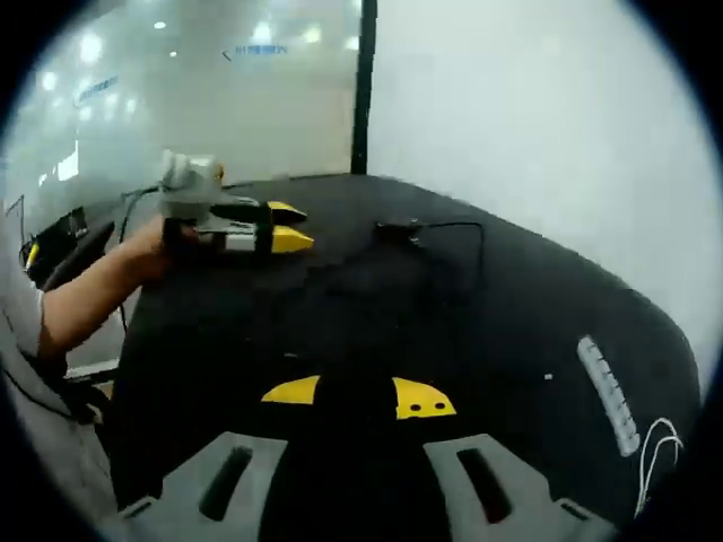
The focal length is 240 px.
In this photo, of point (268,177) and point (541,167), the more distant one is point (268,177).
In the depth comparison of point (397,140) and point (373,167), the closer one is point (397,140).
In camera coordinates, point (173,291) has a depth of 7.6 inches.
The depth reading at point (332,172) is 36.5 inches.
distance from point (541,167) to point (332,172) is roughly 30.7 inches
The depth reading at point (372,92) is 30.7 inches.
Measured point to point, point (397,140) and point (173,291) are 32.4 inches apart.
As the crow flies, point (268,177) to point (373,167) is 16.7 inches.
